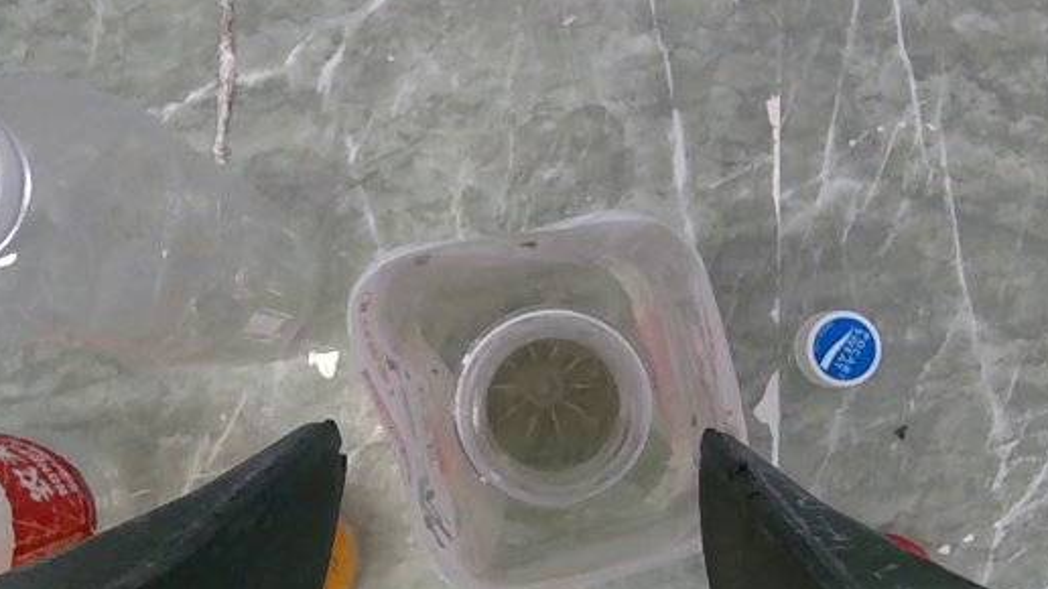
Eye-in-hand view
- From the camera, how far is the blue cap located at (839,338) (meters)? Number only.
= 0.338
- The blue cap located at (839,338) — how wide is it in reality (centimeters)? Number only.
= 3.2
